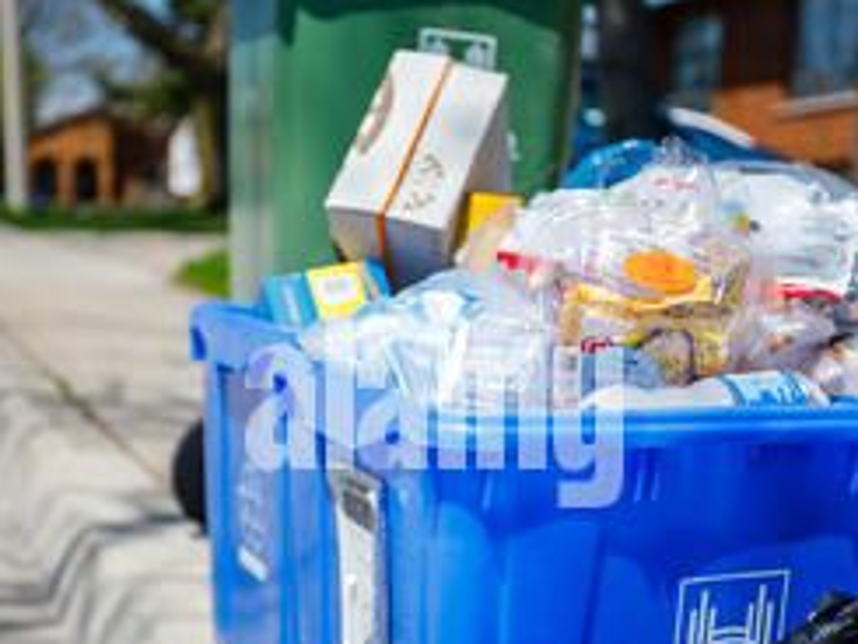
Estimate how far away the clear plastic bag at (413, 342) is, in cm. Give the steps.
Edges: (302, 340), (553, 340)
Physical span ≈ 33.8 cm
Span in pixels = 553 - 302 = 251 px
Focal length ≈ 1330 px
Depth = focal length · physical span / span in pixels = 1330 · 33.8 / 251 = 179.1 cm
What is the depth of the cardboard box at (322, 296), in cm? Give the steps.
Edges: (259, 309), (385, 282)
Physical span ≈ 22.1 cm
Span in pixels = √((385 - 259)² + (309 - 282)²) = 129 px
Depth = focal length · physical span / span in pixels = 1330 · 22.1 / 129 = 227.9 cm
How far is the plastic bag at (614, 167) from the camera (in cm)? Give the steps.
Edges: (561, 188), (655, 141)
Physical span ≈ 18.9 cm
Span in pixels = √((655 - 561)² + (188 - 141)²) = 105 px
Depth = focal length · physical span / span in pixels = 1330 · 18.9 / 105 = 239.4 cm
